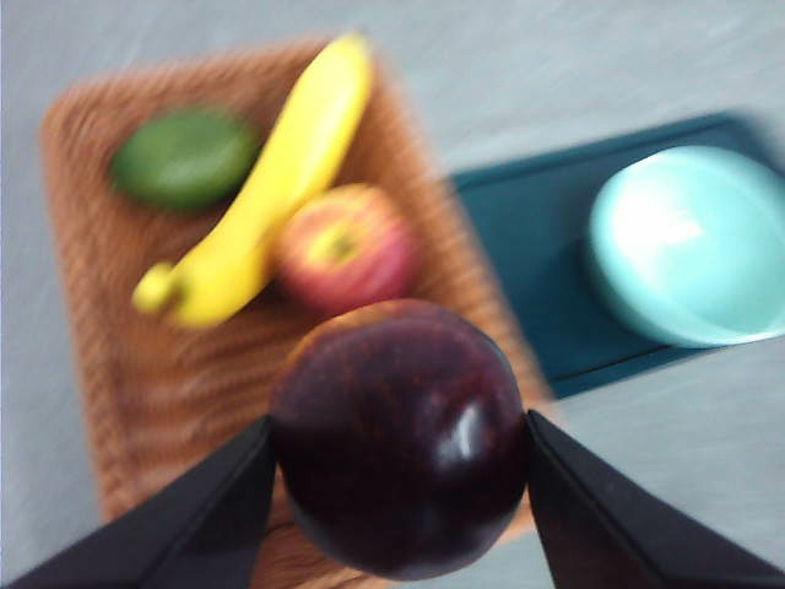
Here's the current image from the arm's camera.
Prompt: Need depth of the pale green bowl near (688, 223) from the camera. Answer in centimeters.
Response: 38.0 cm.

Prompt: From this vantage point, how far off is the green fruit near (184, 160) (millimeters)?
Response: I'd estimate 300 mm.

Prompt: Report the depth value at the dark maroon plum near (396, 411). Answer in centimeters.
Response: That's 9.9 cm.

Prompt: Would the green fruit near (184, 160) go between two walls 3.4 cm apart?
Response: No

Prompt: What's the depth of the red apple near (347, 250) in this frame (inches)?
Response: I'd estimate 10.7 in.

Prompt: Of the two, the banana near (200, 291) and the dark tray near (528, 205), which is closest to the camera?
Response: the banana

